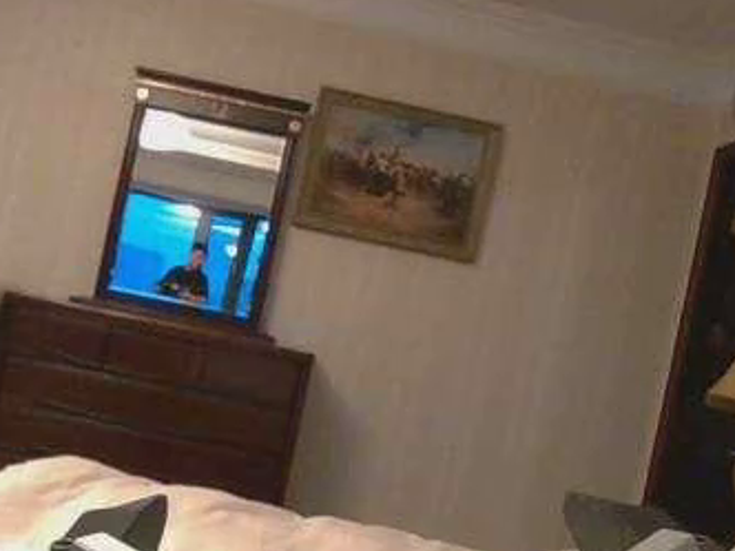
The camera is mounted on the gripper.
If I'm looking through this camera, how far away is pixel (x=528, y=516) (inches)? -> Around 148.8 inches.
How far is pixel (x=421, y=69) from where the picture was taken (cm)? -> Its depth is about 382.4 centimeters.
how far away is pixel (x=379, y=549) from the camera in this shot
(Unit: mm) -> That's 1550 millimeters.
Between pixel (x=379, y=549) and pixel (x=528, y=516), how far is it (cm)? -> Straight line: 239.3 centimeters.
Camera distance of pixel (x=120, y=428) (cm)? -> Around 312.3 centimeters.
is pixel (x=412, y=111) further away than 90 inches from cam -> Yes
